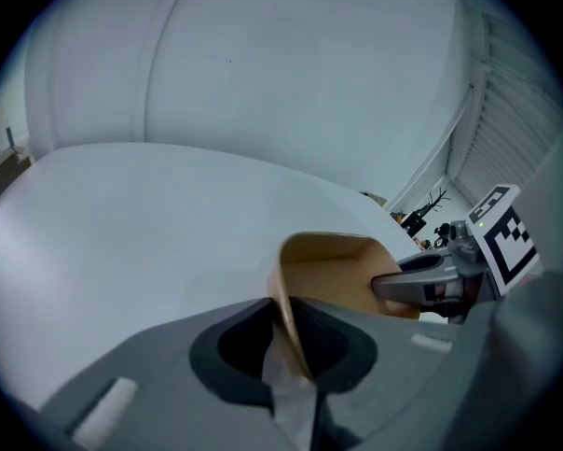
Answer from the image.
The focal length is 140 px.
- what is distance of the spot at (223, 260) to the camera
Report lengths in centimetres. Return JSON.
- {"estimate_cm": 14.1}
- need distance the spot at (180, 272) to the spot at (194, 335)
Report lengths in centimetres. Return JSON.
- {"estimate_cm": 9.1}
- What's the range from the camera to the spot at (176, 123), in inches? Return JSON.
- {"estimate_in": 9.4}
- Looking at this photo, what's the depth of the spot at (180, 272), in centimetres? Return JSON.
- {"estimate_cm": 11.3}
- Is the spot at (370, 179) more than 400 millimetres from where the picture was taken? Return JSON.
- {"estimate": true}
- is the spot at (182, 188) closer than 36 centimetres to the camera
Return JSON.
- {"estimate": true}
